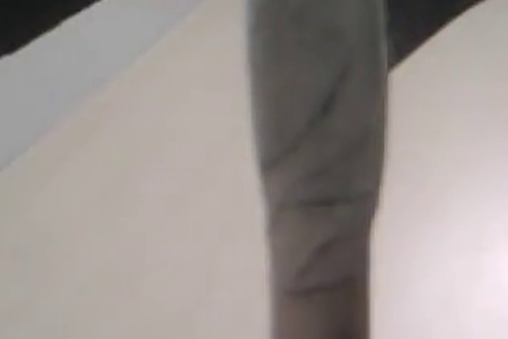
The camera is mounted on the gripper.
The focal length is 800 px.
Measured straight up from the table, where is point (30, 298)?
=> 0.0 centimeters
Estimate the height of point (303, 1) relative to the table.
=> 25.1 centimeters
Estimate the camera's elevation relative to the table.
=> 27.6 centimeters
